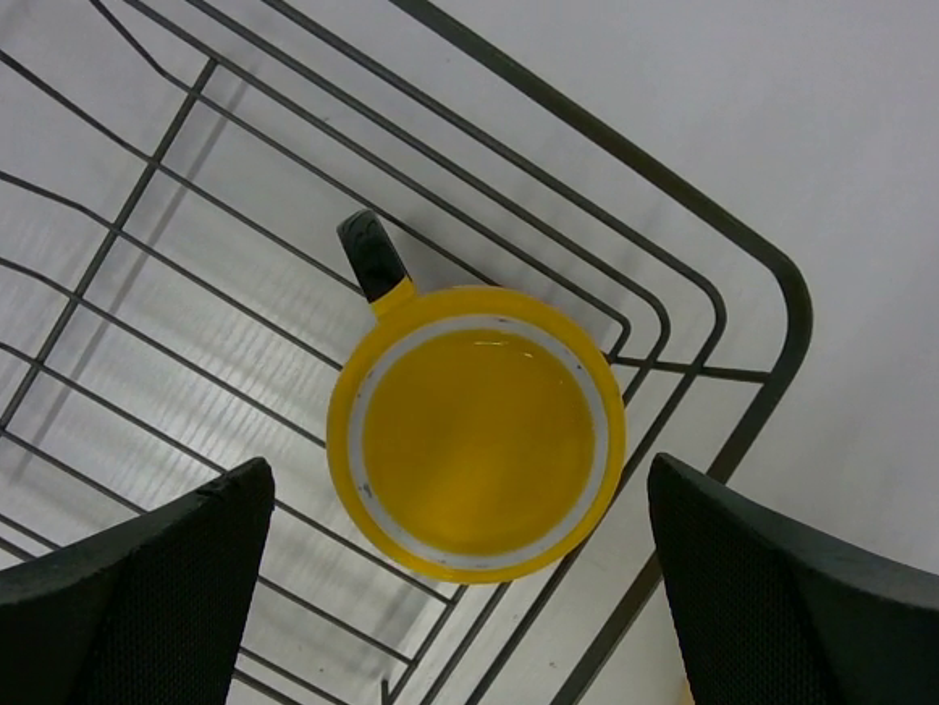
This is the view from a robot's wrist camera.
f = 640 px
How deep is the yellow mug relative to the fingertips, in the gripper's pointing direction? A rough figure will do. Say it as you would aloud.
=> Two centimetres.
